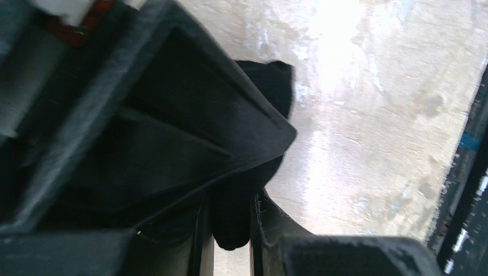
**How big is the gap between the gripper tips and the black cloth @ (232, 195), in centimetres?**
I'd put it at 3.7 centimetres.

